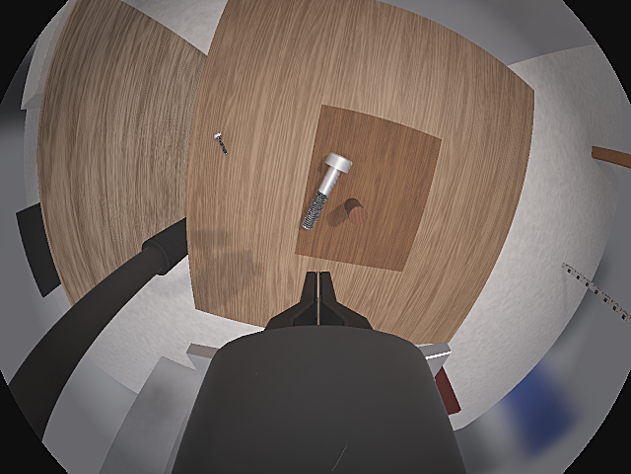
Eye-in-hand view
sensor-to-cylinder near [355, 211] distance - 28.7 centimeters
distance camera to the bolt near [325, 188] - 31.1 centimeters
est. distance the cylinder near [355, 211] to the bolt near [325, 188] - 6.0 centimeters
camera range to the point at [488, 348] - 141.5 centimeters
